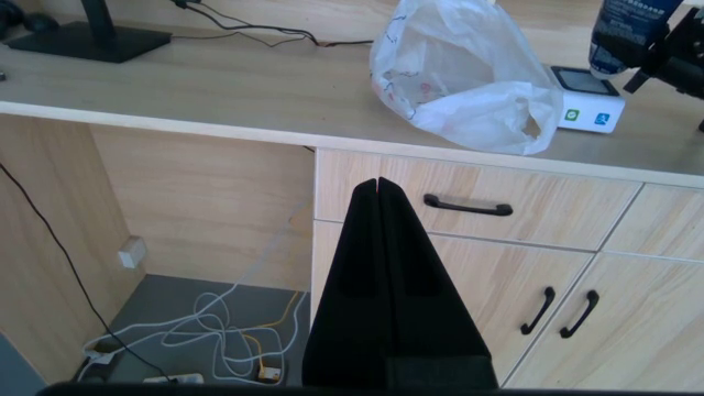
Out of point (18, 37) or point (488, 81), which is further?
point (18, 37)

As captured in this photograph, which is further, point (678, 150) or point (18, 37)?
point (18, 37)

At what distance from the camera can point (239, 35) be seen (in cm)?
85.0

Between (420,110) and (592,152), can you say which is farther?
(592,152)

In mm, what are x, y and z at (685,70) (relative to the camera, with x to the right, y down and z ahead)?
(441, -184, 474)

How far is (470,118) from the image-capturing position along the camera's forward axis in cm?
46.6

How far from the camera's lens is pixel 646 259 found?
58.7 centimetres

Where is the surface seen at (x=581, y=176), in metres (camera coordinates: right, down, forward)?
(0.331, -0.046, 0.516)

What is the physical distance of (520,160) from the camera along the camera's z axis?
49.5cm

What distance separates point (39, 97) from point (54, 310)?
86.4cm

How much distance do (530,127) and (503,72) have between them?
16.6 cm

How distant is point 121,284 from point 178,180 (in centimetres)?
50.4

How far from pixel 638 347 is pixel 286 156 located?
0.98m

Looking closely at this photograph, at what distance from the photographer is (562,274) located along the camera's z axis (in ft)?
2.06

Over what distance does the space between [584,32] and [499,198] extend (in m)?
0.57

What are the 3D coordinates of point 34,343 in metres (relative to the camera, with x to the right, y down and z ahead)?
(-0.901, 0.381, 1.006)

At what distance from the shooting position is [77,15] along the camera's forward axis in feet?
2.85

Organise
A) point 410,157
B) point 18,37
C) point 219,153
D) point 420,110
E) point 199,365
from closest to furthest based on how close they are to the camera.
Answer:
point 420,110
point 410,157
point 18,37
point 219,153
point 199,365

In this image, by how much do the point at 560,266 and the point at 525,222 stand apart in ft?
0.41

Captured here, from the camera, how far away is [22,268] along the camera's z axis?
0.93m

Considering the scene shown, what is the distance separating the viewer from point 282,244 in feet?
4.47

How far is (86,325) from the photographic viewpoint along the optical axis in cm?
119.4

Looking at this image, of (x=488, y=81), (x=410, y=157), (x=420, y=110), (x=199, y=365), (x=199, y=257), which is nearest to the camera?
(x=420, y=110)
